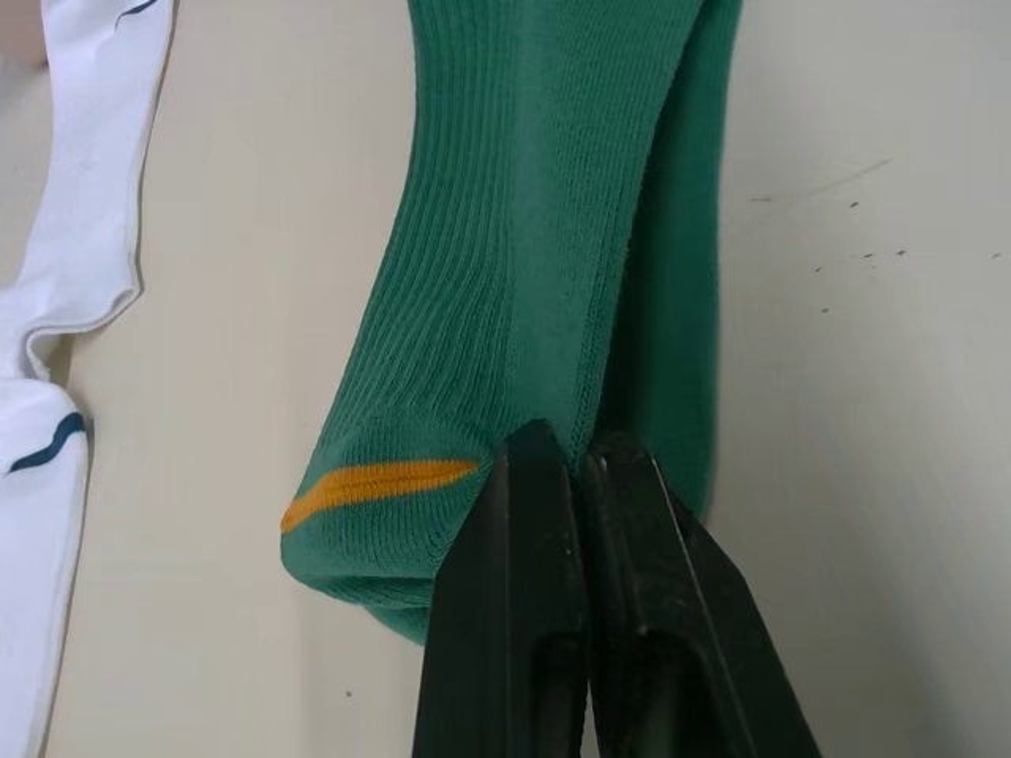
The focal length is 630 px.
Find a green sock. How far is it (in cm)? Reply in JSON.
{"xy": [465, 379], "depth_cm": 11.2}
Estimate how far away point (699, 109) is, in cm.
12.4
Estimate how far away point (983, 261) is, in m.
0.10
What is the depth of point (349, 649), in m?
0.14
